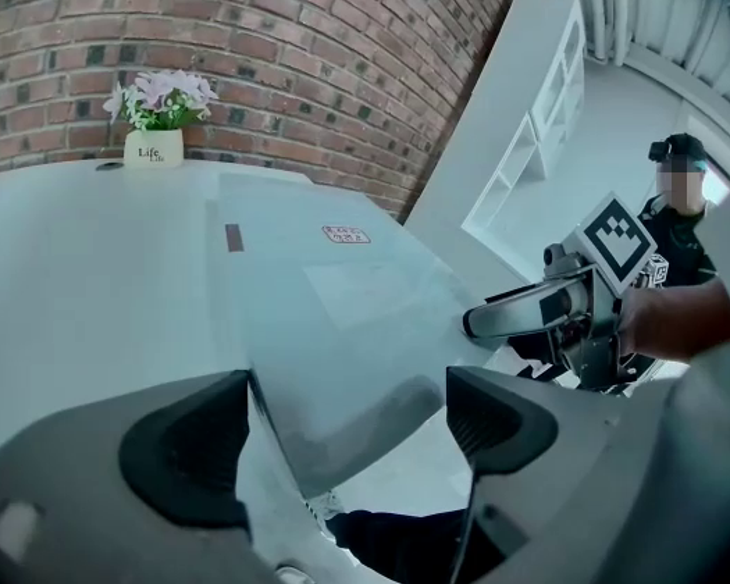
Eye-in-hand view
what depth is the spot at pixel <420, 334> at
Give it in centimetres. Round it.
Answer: 12 cm
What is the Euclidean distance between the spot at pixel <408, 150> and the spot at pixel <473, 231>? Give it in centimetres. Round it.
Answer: 41 cm
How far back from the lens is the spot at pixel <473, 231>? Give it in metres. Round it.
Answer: 0.78 m
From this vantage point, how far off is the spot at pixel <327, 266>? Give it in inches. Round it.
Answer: 5 in
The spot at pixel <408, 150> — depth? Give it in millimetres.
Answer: 715 mm
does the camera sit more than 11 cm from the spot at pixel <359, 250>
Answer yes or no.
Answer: Yes
